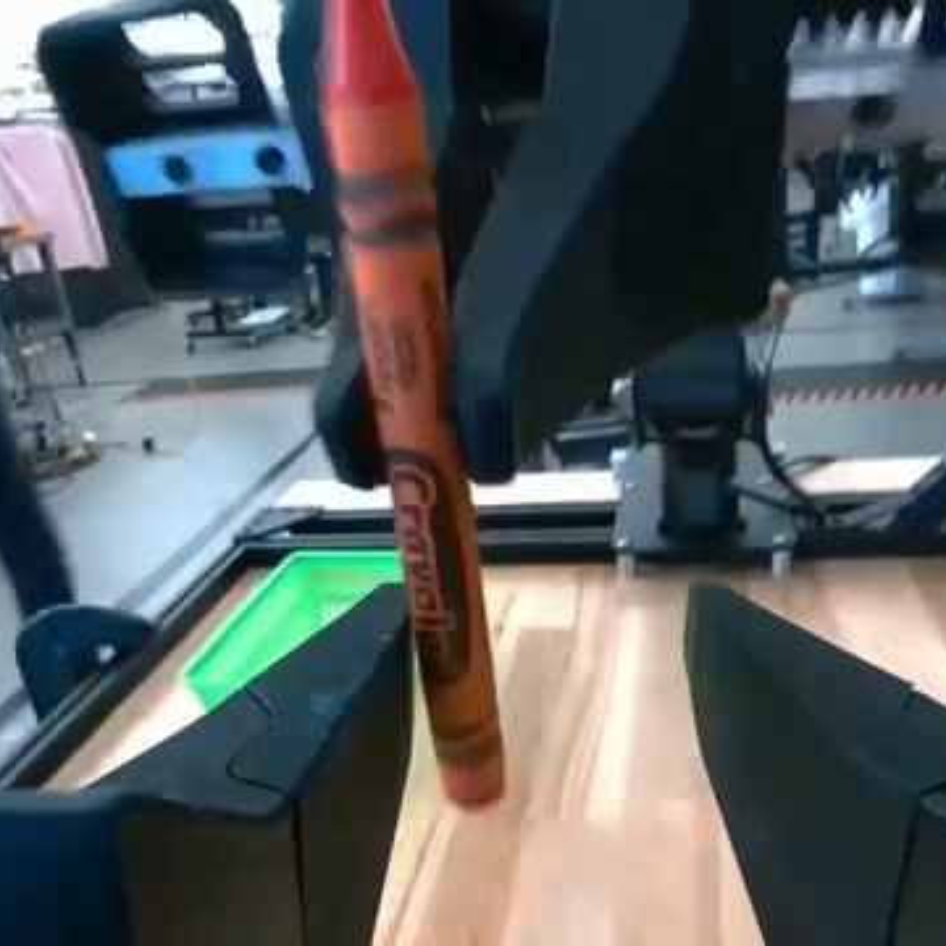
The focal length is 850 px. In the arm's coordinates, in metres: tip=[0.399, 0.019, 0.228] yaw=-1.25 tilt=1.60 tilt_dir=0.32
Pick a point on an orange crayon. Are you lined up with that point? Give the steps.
Orange crayon: pixel (408, 419)
Going straight down, the gripper lands at: (562, 628)
Error right in the image: about -0.013 m
Error up in the image: about -0.018 m (measured in the arm's xy plane; from this camera angle, the point appears above the landing spot)
Image right, in the arm's axes = (cos(yaw), sin(yaw)) = (cos(-1.25), sin(-1.25)) = (0.315, -0.949)
Image up, in the arm's axes = (-sin(yaw), cos(yaw)) = (0.949, 0.315)
Move = error right * image right + error up * image up = -0.013 * (0.315, -0.949) + (-0.018) * (0.949, 0.315) = (-0.021, 0.007) m
Goal = tip + move = (0.399, 0.019) + (-0.021, 0.007) = (0.378, 0.026) m
Distance to move = sqrt((-0.021)^2 + 0.007^2) = 0.022 m
Lined up (within 0.02 m)? 0.022 >= 0.02, so no
